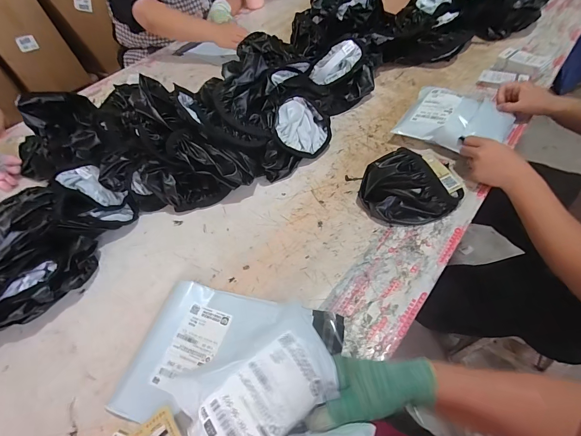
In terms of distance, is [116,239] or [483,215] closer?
[116,239]

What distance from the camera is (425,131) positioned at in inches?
27.03

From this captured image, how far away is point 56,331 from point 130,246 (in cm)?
18.0

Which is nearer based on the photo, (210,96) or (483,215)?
(210,96)

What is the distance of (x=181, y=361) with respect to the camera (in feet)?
1.53

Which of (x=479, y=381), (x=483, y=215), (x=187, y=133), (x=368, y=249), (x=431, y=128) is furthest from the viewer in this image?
(x=483, y=215)

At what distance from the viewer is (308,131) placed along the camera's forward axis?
69.7 cm

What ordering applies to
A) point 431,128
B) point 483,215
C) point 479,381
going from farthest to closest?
point 483,215
point 431,128
point 479,381

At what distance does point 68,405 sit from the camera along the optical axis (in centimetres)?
44.0

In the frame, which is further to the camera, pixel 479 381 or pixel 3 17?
pixel 3 17

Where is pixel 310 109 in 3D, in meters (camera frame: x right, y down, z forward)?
(0.046, -0.254, 0.724)

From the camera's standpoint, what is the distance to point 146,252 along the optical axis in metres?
0.60

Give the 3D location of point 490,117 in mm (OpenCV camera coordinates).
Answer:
(440, -222, 683)

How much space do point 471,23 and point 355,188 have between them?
815 mm

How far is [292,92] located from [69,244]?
54.4 centimetres

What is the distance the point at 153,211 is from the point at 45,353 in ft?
0.99

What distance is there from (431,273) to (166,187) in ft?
1.71

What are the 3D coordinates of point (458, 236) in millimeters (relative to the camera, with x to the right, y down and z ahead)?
(300, 33, 554)

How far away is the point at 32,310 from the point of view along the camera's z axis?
1.627 feet

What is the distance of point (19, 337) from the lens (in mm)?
502

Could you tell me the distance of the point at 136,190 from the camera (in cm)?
62.6

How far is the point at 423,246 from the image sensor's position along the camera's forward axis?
0.55 metres

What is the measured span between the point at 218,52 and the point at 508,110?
91.9cm
